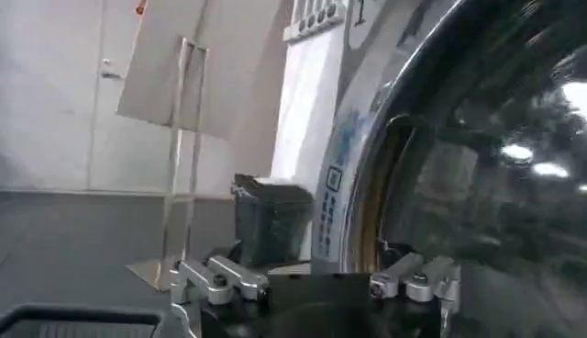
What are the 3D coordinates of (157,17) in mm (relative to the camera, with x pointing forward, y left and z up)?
(1067, 496, 556)

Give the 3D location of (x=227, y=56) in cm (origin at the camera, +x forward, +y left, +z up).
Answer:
(126.1, 29.2, 49.2)

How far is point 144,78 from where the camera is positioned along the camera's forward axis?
1070 mm

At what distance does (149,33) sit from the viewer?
1.062 m

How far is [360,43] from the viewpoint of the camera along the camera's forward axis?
36.8 centimetres

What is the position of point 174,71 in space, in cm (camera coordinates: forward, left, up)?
(112.7, 45.6, 38.6)

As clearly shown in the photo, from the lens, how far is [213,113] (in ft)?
4.175

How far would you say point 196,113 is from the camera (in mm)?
1176

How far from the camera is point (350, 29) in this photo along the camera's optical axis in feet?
1.264

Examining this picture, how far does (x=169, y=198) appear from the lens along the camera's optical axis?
1.062 m

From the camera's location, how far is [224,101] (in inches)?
50.82

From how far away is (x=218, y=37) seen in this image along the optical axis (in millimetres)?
1222
